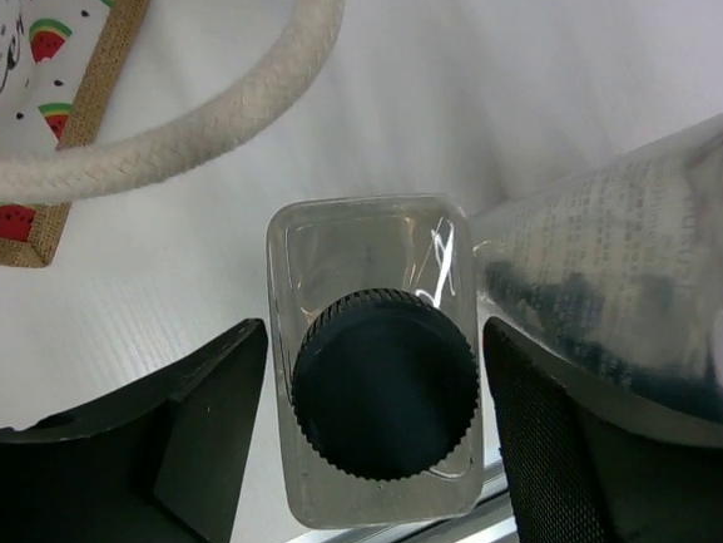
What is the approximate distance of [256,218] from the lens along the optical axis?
0.263 meters

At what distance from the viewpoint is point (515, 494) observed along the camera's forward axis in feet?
0.381

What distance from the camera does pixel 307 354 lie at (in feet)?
0.310

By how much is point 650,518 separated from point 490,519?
0.251m

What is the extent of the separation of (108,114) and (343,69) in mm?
127

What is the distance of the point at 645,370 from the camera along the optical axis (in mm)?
106

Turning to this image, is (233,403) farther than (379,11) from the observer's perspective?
No

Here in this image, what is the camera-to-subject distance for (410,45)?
26.1cm

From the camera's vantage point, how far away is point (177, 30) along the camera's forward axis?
0.255m

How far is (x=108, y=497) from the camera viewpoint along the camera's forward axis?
65 millimetres

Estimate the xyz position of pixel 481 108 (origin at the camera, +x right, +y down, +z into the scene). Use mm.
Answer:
(66, -89, 265)

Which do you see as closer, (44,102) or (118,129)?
(44,102)

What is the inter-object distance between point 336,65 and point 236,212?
0.095 meters

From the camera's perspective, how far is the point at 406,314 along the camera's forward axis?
0.308 ft

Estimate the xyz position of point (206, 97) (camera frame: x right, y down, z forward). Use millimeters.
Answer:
(-82, -92, 258)

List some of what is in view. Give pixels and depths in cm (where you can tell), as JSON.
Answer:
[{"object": "flat tube", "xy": [624, 280], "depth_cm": 11.3}, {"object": "white rope handle", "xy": [211, 117]}]

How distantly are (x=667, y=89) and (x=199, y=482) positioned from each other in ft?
0.994

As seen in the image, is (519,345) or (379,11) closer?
(519,345)
